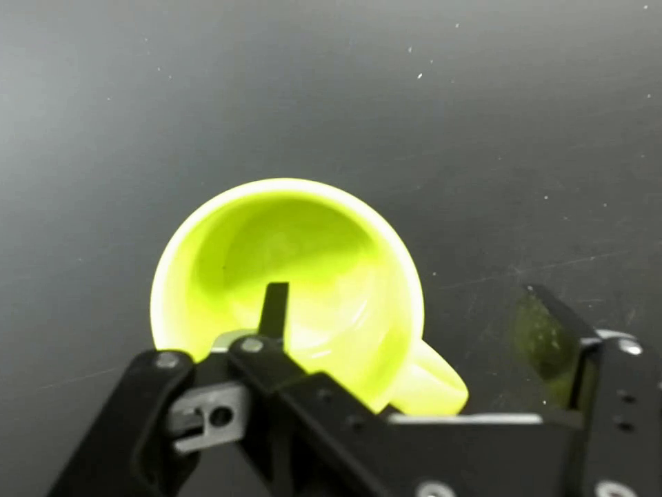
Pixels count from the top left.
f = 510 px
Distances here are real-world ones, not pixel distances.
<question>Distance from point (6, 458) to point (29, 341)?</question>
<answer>About 0.066 m, straight-line.</answer>
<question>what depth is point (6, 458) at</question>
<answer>I'd estimate 0.260 m.</answer>
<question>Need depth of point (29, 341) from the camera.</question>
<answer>The depth is 0.252 m.</answer>
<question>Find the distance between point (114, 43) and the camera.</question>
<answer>Approximately 0.236 m.</answer>
